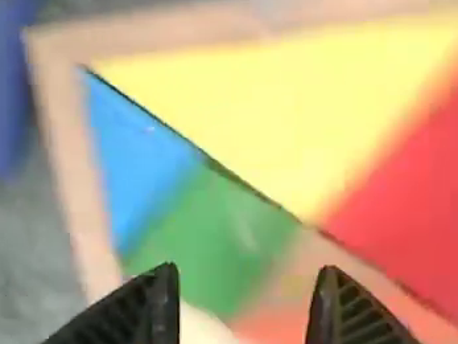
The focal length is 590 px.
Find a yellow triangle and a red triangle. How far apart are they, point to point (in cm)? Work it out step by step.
Yellow triangle: pixel (298, 110), depth ≈ 14.6 cm
Red triangle: pixel (416, 220), depth ≈ 16.0 cm
Gap across the image ≈ 4.3 cm
Depth gap = 16.0 − 14.6 = 1.4 cm
Distance = √(gap across the image² + depth gap²) = √(4.3² + 1.4²) = 4.5 cm
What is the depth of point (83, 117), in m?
0.14
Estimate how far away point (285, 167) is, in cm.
15.1
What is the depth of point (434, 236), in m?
0.16
